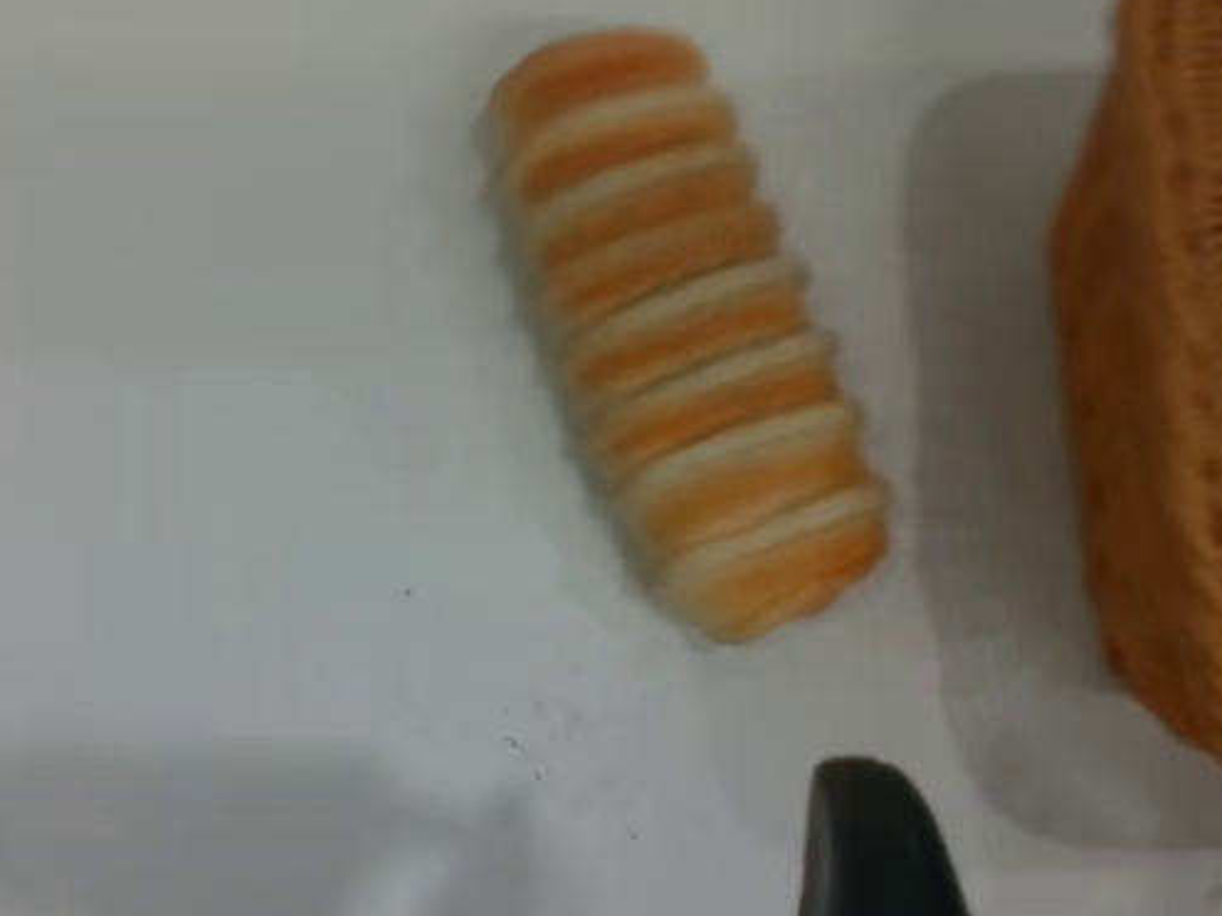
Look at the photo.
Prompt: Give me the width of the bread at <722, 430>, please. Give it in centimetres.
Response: Around 5.3 cm.

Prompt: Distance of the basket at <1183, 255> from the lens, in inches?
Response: Around 11.2 in.

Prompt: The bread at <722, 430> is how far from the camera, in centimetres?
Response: Around 30.0 cm.

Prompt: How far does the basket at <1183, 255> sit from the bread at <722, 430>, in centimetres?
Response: Around 9.1 cm.

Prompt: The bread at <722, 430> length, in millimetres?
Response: Around 126 mm.

